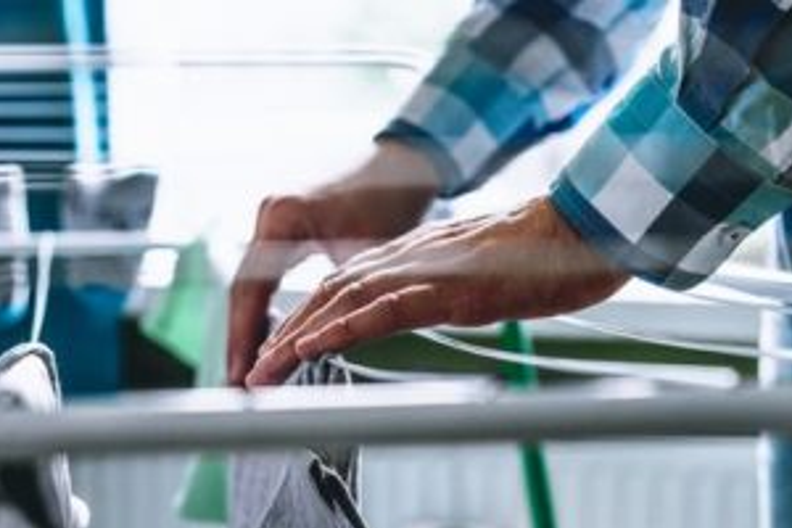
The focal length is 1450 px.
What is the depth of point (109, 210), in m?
1.199
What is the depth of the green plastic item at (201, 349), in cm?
123.8
